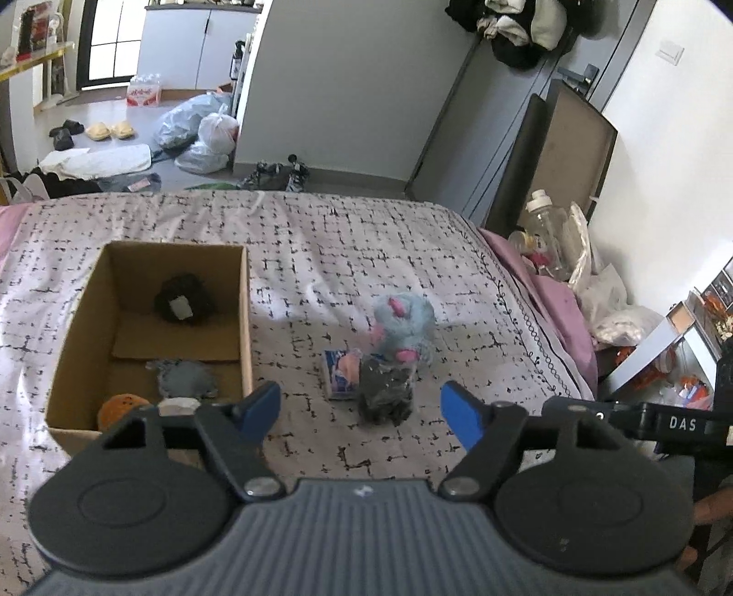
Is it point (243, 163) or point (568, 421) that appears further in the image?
point (243, 163)

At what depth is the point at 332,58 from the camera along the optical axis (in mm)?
1120

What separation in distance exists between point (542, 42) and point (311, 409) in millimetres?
1288

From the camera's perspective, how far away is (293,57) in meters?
1.070

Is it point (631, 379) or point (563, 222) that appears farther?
point (563, 222)

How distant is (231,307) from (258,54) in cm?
120.6

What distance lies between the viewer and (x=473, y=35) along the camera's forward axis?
44.84 inches

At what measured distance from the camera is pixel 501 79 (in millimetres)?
1098

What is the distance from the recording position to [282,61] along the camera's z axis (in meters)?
1.068

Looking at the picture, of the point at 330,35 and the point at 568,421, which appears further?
the point at 330,35

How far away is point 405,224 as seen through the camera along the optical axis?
60.3 cm

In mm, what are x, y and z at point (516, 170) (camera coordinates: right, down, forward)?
(364, -320, 699)

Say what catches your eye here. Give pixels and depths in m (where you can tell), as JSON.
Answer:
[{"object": "door", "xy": [508, 103], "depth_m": 1.099}, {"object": "pink sheet", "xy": [549, 293], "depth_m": 0.617}, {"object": "patterned bedspread", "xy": [358, 256], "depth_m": 0.526}, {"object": "clear bottle", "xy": [544, 220]}, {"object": "cardboard box", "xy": [244, 321]}]

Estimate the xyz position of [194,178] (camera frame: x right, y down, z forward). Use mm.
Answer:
(-732, -557, 1284)

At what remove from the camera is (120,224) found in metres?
0.404

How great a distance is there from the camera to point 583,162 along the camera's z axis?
2.503 ft

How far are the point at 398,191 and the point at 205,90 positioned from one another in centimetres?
163.5

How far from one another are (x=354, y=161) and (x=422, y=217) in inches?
41.92
